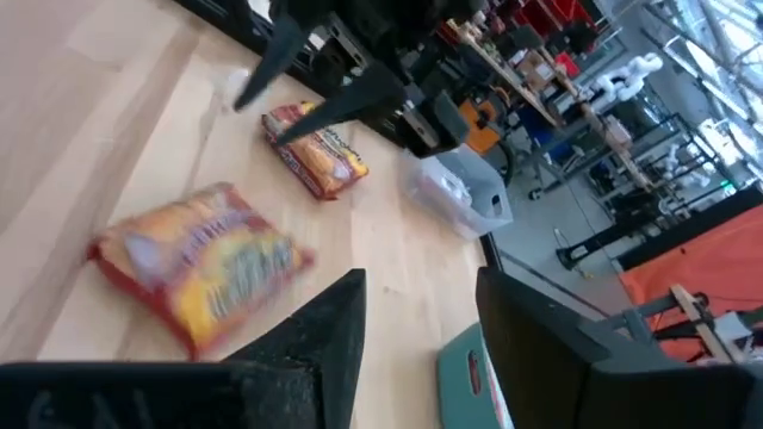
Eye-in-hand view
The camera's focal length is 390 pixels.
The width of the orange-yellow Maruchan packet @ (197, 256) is 4.5 in.
